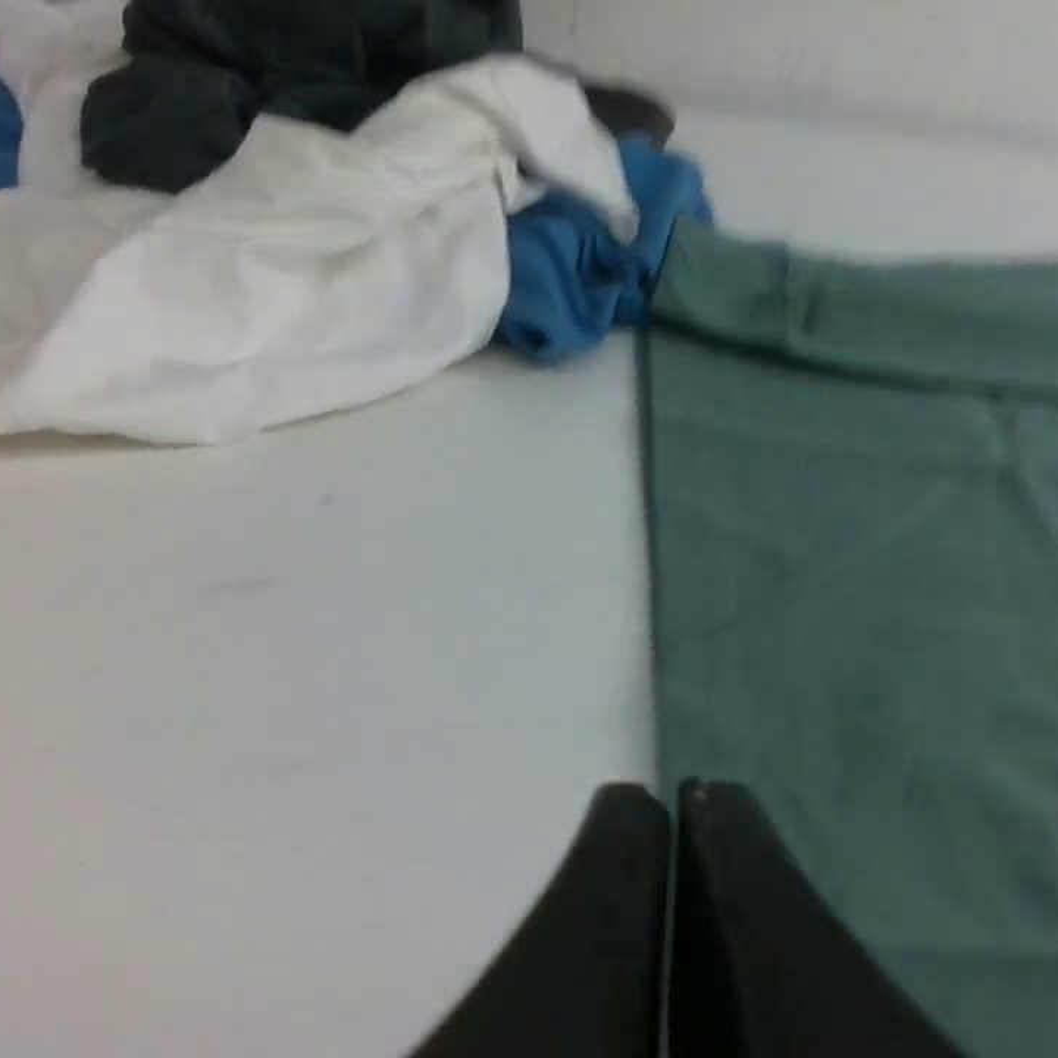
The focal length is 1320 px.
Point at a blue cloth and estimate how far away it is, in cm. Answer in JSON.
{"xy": [581, 274], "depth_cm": 53.8}
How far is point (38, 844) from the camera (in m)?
0.293
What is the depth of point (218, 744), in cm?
32.6
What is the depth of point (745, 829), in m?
0.105
